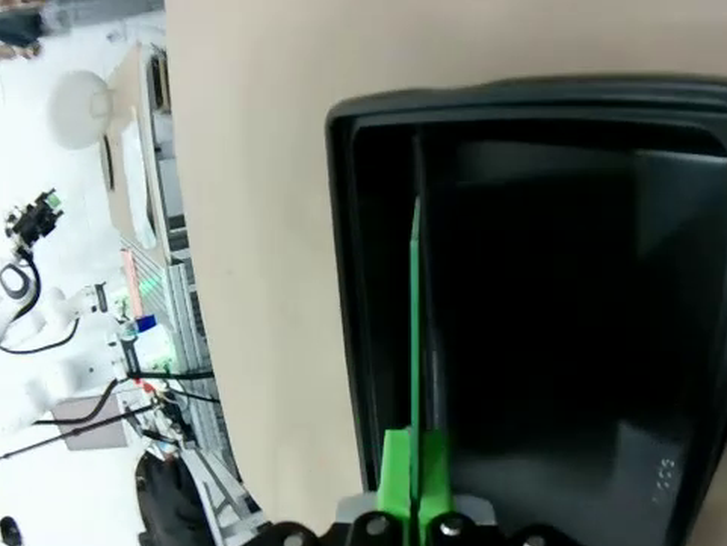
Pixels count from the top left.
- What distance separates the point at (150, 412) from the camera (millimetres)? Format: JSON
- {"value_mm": 1954}
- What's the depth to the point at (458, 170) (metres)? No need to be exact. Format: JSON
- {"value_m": 0.17}
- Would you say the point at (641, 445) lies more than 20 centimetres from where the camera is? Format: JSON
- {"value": false}
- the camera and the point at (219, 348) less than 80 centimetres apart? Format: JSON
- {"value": true}
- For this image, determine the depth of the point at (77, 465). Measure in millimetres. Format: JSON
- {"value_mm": 2424}
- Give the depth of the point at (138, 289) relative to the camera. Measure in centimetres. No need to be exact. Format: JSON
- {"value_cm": 193}
